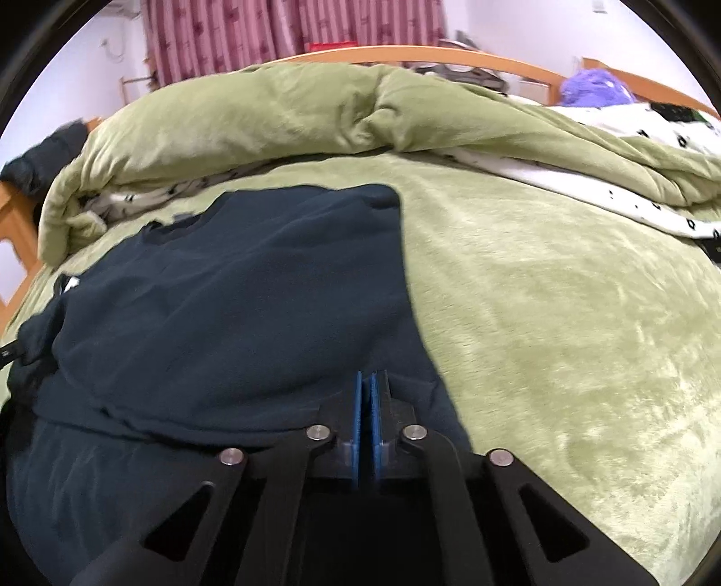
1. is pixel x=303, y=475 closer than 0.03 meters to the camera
no
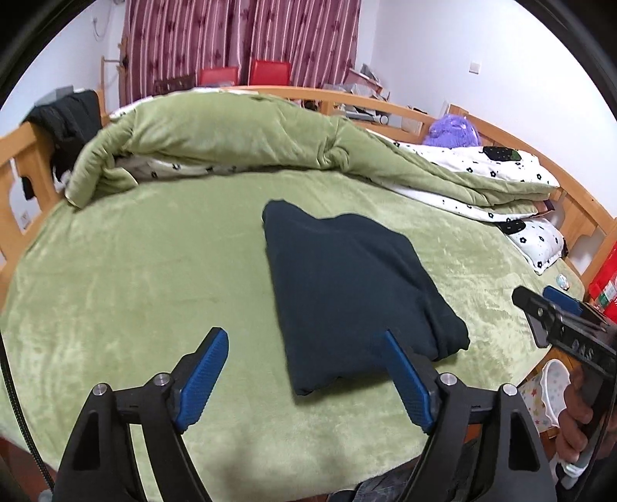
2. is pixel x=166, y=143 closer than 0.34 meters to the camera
no
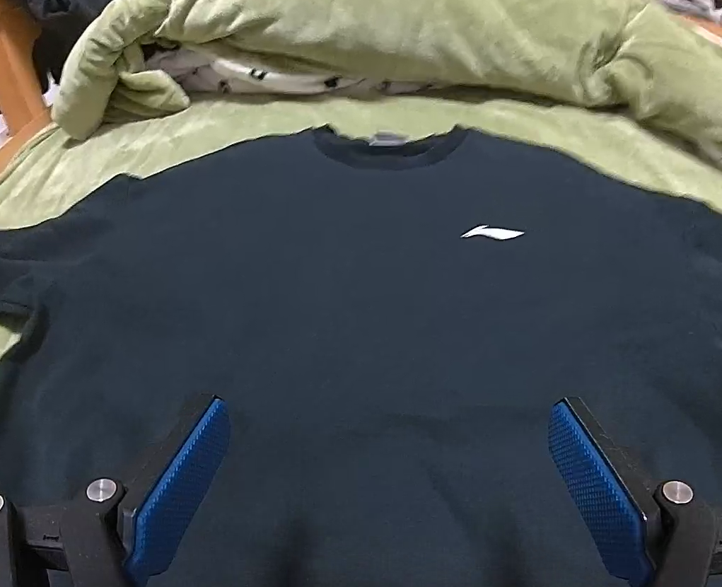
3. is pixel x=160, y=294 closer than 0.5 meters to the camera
yes
